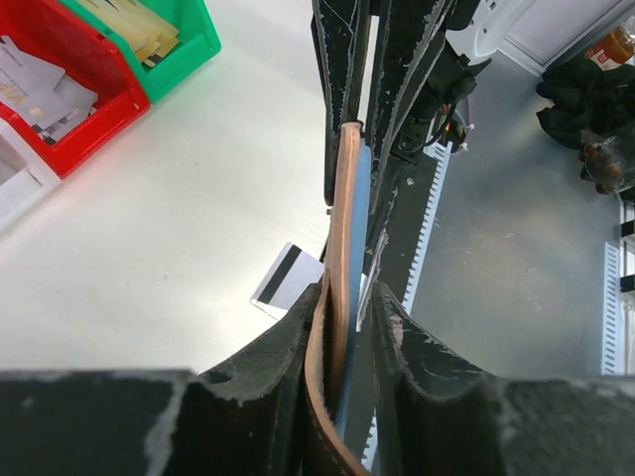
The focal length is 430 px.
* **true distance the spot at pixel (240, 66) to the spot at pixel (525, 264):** 19 inches
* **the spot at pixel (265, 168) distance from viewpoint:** 21 inches
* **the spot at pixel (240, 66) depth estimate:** 22 inches
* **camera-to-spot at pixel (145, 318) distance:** 17 inches
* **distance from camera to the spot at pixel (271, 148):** 21 inches
